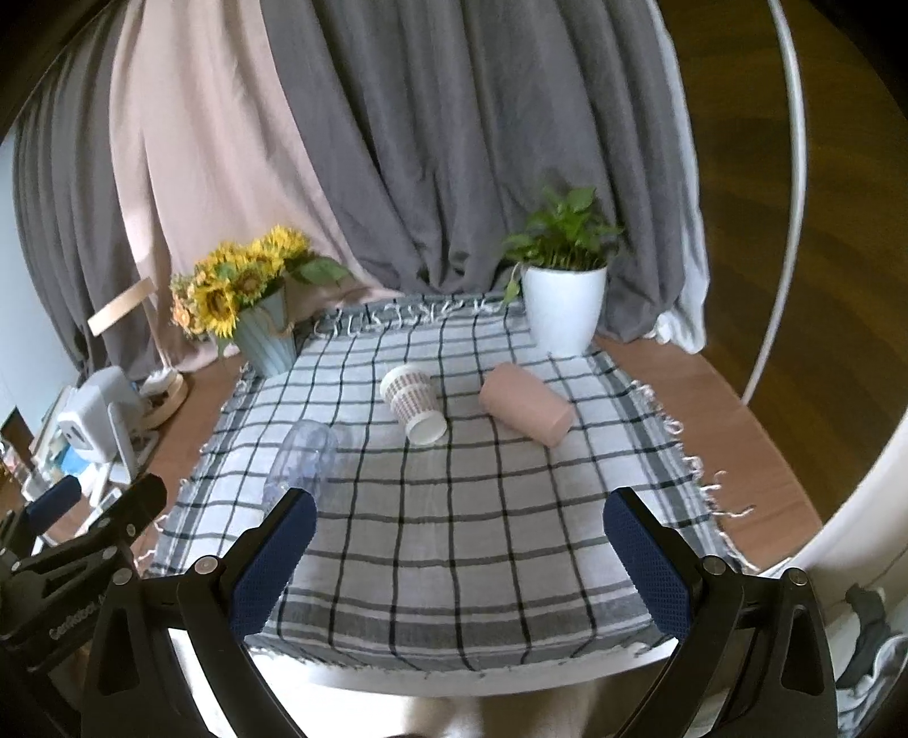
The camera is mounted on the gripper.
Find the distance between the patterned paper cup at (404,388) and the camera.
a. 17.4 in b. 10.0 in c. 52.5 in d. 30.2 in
a
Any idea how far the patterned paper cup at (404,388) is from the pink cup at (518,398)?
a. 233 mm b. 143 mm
b
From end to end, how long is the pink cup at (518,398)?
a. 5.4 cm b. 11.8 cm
b
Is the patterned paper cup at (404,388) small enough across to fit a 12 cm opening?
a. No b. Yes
b
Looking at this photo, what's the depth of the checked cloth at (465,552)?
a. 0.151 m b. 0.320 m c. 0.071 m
b
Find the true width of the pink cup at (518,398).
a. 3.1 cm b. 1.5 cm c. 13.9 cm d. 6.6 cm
d
